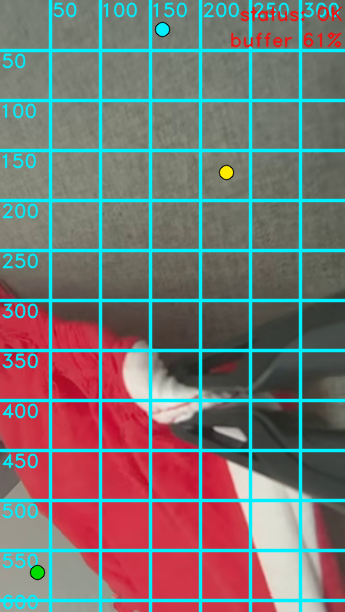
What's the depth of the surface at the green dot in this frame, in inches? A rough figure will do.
20
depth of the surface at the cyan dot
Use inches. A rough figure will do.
5
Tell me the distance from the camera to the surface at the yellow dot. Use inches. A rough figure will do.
5
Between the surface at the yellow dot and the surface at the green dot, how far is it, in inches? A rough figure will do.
21
